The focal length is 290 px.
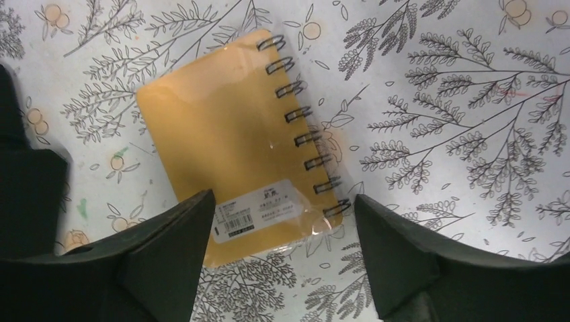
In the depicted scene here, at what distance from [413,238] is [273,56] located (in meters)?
0.11

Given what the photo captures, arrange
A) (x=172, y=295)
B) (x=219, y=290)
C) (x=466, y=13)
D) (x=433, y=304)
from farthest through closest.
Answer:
(x=219, y=290), (x=466, y=13), (x=172, y=295), (x=433, y=304)

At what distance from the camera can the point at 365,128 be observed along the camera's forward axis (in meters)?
0.15

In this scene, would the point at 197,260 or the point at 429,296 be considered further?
the point at 197,260

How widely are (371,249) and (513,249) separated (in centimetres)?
8.6

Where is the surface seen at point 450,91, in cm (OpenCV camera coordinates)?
(8.3, -3.7, 14.5)

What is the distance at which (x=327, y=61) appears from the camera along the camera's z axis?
15.1 centimetres

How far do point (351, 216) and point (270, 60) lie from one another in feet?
0.30

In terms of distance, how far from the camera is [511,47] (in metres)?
0.14

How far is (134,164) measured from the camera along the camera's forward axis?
0.17 meters

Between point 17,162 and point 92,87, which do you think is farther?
point 92,87

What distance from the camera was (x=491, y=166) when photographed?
146 millimetres

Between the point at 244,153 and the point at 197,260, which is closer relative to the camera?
the point at 197,260

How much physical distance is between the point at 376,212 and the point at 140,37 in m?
0.15

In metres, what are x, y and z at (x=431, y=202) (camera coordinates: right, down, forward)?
(0.076, 0.020, 0.150)

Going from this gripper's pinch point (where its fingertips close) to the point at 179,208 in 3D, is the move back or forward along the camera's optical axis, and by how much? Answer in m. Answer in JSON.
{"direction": "back", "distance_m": 0.028}

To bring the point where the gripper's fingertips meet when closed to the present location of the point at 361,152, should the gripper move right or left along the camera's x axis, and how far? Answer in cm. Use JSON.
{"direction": "right", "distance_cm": 4.1}

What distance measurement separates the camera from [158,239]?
0.09 meters

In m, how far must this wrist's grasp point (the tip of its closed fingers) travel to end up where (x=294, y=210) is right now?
0.01

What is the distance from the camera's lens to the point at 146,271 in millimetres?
79

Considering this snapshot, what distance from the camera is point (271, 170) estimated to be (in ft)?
0.50

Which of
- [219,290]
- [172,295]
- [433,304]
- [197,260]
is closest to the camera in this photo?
[433,304]

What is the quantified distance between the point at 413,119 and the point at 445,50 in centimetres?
3.8

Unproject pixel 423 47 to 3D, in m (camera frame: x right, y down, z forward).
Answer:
(0.070, -0.059, 0.145)

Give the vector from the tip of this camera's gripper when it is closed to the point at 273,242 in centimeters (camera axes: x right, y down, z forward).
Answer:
(-0.5, 2.4, 0.7)

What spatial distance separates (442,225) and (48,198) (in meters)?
0.21

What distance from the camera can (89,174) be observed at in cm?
16.9
